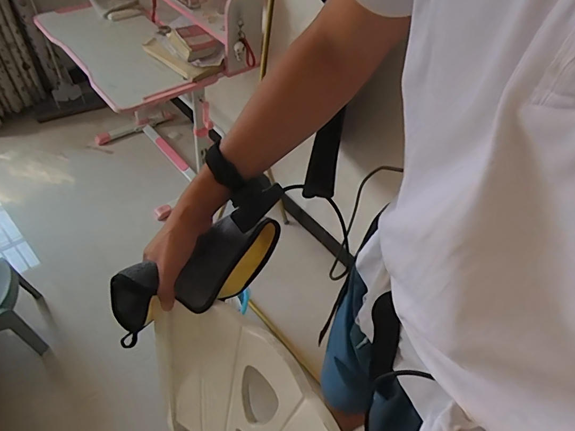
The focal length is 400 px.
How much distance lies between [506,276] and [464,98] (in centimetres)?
11.2

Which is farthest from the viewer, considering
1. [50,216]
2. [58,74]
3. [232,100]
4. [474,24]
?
[58,74]

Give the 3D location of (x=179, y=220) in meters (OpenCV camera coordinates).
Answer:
(-0.132, 0.006, 0.479)

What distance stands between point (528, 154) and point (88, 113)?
2.531 metres

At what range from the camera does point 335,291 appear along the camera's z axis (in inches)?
76.50

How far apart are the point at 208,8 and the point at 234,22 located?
0.270m

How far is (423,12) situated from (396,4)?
50 mm

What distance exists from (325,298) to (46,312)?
46.58 inches

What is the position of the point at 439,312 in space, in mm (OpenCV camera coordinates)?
(117, 75, 312)

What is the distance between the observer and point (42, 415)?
1.287m

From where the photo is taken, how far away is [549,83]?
174 mm

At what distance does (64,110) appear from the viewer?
2.240 m

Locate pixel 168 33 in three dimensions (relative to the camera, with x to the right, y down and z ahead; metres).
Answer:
(-0.462, -0.707, 1.532)

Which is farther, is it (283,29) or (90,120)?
(90,120)

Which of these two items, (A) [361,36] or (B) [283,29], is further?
(B) [283,29]

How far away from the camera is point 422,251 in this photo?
299 millimetres

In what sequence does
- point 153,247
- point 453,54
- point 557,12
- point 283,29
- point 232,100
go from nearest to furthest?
point 557,12, point 453,54, point 153,247, point 283,29, point 232,100

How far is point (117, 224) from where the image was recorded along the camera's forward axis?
235.5 centimetres

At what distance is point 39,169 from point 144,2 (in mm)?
930

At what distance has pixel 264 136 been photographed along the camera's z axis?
0.431 metres

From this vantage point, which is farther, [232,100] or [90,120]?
[90,120]

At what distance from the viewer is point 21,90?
6.904 ft

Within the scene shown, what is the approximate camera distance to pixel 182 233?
48.8cm
